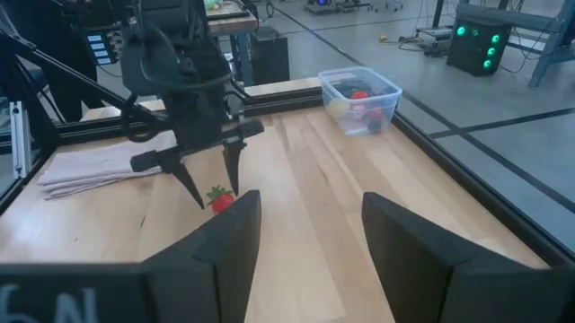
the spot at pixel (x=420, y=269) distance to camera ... 0.07 m.
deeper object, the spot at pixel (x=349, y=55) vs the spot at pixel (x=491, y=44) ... The spot at pixel (x=349, y=55).
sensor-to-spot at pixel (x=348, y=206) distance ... 0.42 m.
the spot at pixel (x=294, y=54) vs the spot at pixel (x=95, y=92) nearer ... The spot at pixel (x=95, y=92).
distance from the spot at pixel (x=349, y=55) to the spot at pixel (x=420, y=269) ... 3.86 m.
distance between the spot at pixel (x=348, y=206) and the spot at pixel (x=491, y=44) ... 3.18 m.
